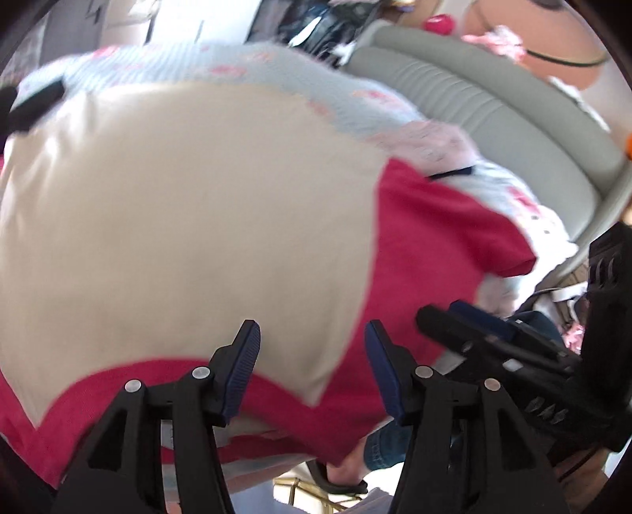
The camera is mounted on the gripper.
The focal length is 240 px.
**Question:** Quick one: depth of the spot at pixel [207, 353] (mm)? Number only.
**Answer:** 109

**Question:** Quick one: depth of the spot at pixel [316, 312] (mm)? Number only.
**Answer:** 143

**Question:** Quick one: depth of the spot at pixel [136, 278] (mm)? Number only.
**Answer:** 114

